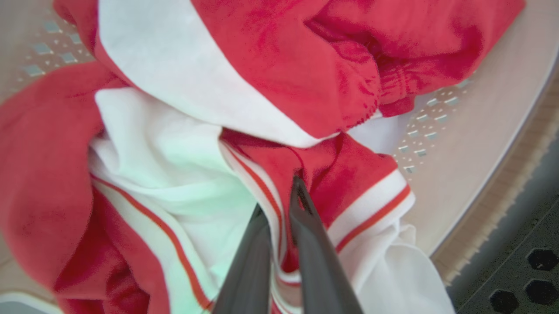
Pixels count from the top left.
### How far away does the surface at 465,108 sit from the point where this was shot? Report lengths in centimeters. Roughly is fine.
~11 cm

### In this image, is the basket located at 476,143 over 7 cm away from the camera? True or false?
True

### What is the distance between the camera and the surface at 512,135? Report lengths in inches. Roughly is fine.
~3 in

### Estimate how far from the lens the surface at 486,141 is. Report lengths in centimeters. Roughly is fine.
~9 cm

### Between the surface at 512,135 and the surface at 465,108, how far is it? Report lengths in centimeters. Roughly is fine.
~3 cm

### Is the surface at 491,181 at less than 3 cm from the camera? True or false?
False

